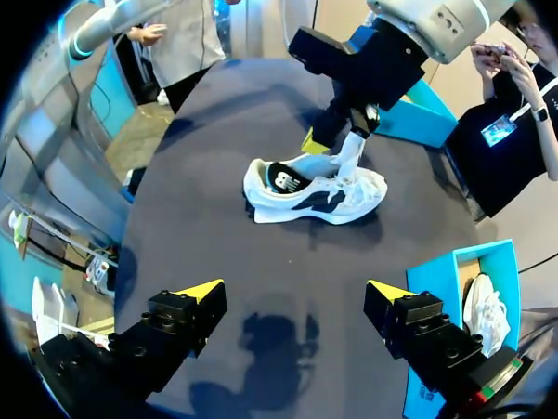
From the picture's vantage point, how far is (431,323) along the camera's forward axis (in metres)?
0.055

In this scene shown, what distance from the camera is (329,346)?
0.900 ft

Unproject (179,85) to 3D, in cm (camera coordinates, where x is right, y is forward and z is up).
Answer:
(-52.6, 76.4, 63.0)

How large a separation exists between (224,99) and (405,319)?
2.351 feet

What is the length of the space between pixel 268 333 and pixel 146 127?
2.342 meters

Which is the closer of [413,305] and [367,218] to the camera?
[413,305]

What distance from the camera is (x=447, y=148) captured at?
0.505m

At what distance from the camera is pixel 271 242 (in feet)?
1.193

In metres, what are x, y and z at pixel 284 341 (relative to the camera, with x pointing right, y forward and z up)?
(0.005, 0.281, -0.226)

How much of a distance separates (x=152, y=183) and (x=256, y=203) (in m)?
0.306

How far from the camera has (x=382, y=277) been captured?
0.329 m

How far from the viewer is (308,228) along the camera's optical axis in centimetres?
37.7

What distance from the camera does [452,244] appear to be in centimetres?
35.1

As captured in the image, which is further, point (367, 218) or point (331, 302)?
point (367, 218)

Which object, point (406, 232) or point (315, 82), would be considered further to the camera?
point (315, 82)

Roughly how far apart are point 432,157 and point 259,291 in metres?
0.649

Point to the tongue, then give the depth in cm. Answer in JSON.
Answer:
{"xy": [350, 153], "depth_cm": 29.1}

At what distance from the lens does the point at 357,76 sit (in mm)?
128
